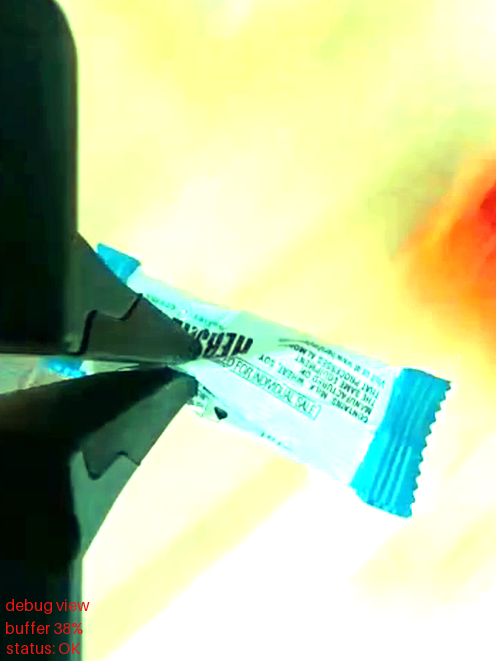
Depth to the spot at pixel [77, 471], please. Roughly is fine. 6 cm from the camera.
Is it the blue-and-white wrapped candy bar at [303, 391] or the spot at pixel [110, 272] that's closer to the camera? That's the spot at pixel [110, 272].
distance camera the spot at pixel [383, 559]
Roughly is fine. Close to 21 cm.
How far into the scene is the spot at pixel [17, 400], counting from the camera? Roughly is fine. The depth is 8 cm.
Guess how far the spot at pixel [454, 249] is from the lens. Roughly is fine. Maybe 23 cm.
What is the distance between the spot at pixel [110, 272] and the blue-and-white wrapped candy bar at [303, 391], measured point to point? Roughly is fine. The distance is about 5 cm.
